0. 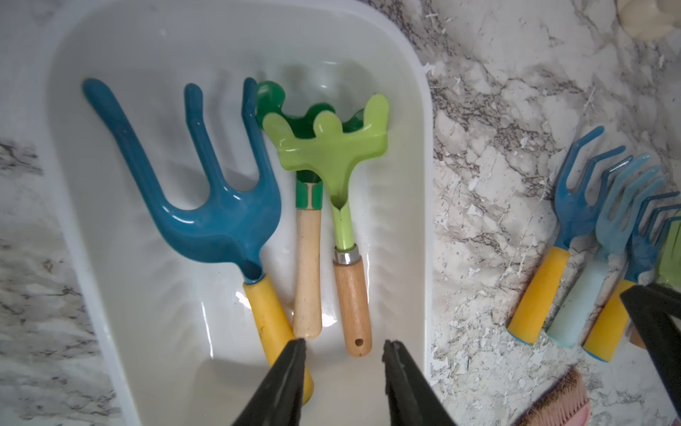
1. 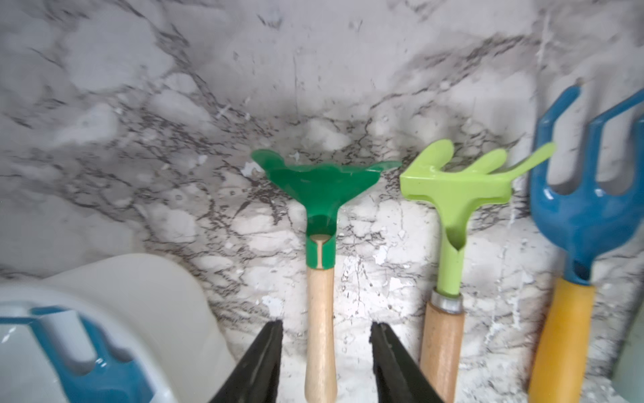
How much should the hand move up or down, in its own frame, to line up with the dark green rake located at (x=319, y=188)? In the gripper's own frame, the dark green rake located at (x=319, y=188)'s up/down displacement from the approach line is 3.6 centimeters up.
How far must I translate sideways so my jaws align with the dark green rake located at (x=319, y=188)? The left/right gap between the gripper fingers and the dark green rake located at (x=319, y=188) measures 0.3 centimeters left.
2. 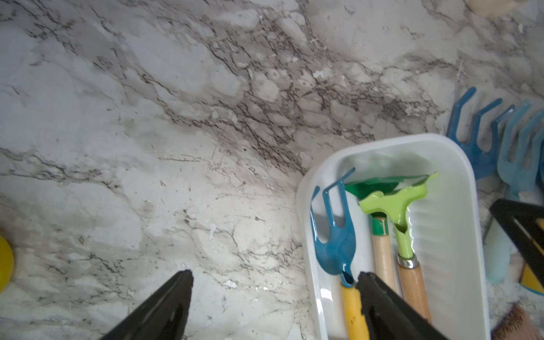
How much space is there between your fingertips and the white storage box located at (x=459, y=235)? The distance separating the white storage box located at (x=459, y=235) from the fingertips is 20.9 centimeters.
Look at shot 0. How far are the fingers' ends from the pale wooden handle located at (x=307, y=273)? The straight-line distance between the gripper tips and the pale wooden handle located at (x=307, y=273) is 8.1 centimeters.
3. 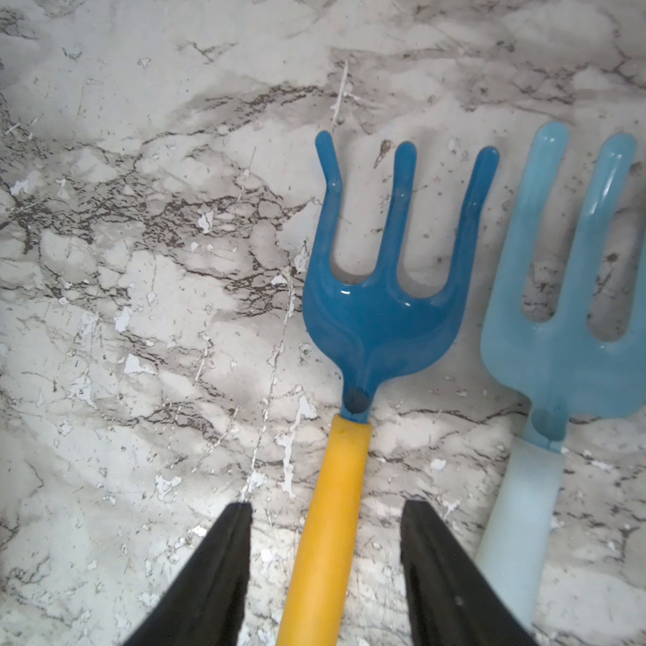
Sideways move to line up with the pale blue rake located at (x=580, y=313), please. The side-to-side move that centers the gripper on the pale blue rake located at (x=580, y=313) is 10.6 centimeters right.
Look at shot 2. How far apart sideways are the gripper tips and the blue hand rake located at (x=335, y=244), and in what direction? The lateral move that lines the hand up with the blue hand rake located at (x=335, y=244) is 6.2 centimeters right.
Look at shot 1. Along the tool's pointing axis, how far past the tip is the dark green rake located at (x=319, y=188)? The dark green rake located at (x=319, y=188) lies ahead of the gripper tips, along the gripper axis, by 6.0 centimeters.
